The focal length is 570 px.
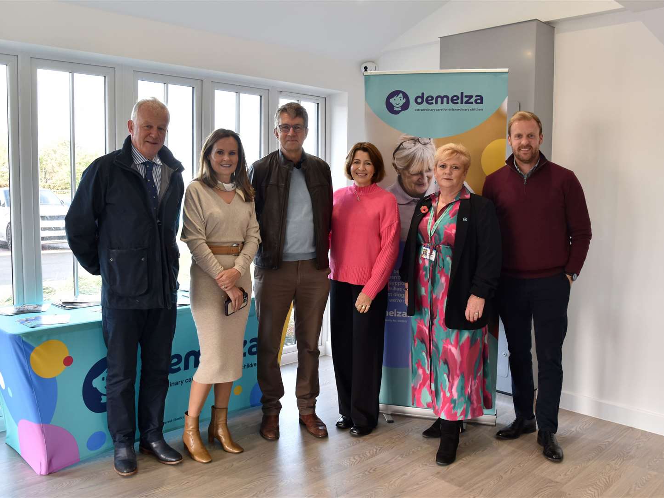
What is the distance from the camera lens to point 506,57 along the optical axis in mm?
3577

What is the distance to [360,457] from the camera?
281 centimetres

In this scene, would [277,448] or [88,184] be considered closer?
[88,184]

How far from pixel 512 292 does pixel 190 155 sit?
2.19 meters

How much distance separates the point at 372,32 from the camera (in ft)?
13.5

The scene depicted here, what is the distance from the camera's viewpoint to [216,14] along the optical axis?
133 inches

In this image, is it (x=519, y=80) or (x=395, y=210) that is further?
(x=519, y=80)

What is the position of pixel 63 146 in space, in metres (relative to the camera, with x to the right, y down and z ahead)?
(-1.51, -0.58, 3.17)

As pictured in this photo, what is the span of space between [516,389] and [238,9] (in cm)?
272

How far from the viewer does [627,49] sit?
10.7ft

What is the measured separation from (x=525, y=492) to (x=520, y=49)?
2514mm

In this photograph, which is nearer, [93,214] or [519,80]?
[93,214]

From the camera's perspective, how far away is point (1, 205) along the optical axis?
2985mm

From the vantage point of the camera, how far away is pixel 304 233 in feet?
9.53

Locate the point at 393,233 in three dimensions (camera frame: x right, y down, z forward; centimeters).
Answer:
(31, -8, 289)

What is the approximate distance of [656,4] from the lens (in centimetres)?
304

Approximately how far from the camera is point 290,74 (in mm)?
3983

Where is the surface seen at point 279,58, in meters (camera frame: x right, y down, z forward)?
(-0.36, -1.31, 3.90)

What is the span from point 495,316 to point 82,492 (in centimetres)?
217

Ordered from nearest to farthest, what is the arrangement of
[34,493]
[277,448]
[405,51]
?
[34,493]
[277,448]
[405,51]

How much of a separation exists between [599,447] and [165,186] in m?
2.58

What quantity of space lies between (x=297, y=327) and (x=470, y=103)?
1558 mm

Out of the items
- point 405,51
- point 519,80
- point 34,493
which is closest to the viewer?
point 34,493
